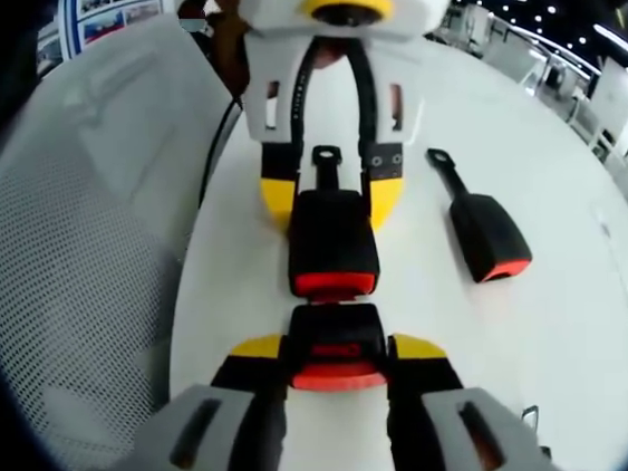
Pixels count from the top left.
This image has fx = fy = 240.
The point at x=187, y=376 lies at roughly 11.1 centimeters from the camera.
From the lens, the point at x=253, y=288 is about 14.6 centimeters away.
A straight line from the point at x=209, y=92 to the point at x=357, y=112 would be 19.4 centimeters long.
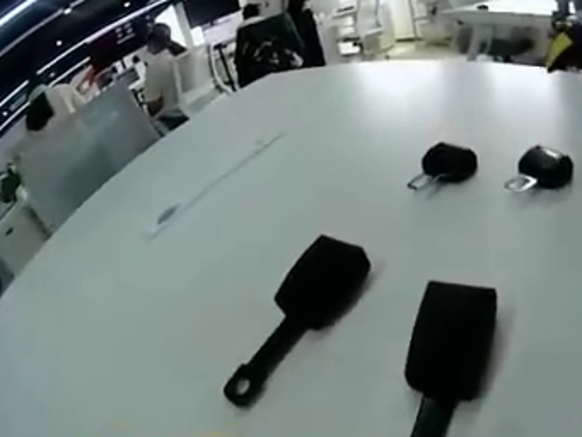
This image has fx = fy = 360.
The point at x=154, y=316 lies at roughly 36.6 centimeters from the camera.
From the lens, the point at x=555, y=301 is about 20.1 centimeters away.
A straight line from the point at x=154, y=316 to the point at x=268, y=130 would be 41.3 centimeters long.
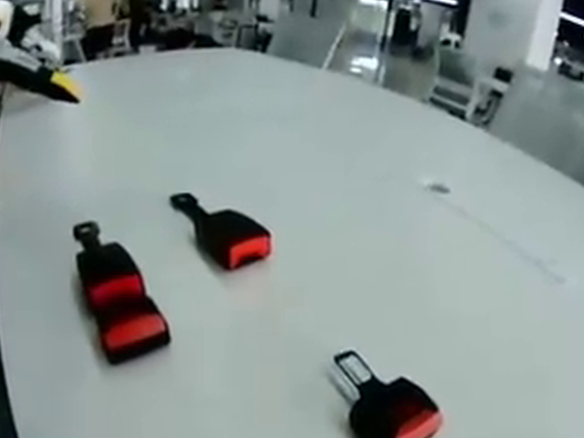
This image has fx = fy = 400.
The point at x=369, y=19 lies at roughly 493.5 centimeters from the camera.
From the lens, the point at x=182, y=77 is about 115.8 centimeters away.
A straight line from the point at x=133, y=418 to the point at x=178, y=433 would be 3.2 centimeters long.
